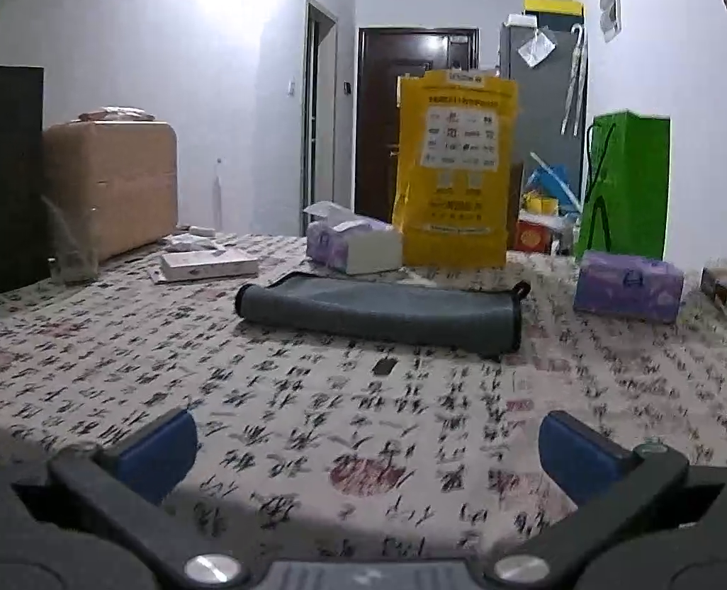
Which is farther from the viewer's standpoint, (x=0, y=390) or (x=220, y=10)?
(x=220, y=10)

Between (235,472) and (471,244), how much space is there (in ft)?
1.998

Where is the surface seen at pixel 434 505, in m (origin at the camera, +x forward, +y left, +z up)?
(0.270, -0.038, -0.115)

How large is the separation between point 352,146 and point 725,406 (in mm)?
4965

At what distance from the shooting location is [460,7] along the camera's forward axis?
4.479 metres

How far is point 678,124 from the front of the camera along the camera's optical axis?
1392 millimetres

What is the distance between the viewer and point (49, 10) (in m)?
3.096

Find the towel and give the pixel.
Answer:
[380,311]

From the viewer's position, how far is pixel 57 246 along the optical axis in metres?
0.682

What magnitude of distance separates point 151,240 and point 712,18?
146.7cm

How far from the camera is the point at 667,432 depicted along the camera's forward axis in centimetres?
33.2

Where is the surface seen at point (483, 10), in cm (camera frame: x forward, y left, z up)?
(443.1, -114.2, 272.1)

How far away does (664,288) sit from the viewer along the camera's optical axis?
1.817 feet

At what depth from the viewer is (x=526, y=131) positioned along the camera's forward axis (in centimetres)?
314.1

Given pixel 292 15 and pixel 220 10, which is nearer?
pixel 220 10

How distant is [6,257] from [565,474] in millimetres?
755

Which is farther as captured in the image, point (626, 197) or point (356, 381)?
point (626, 197)

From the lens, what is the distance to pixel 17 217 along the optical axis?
627 mm
